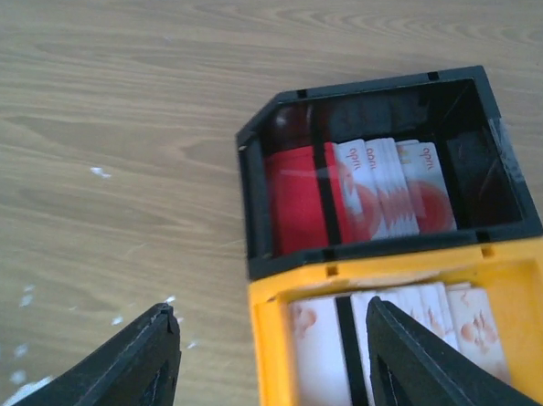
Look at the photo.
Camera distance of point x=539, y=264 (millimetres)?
199 millimetres

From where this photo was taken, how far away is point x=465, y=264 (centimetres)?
20.2 centimetres

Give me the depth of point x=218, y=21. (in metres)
0.371 metres

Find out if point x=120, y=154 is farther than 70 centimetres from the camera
no

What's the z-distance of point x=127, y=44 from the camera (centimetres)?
37.3 centimetres

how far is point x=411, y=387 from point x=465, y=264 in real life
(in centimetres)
15.4 centimetres

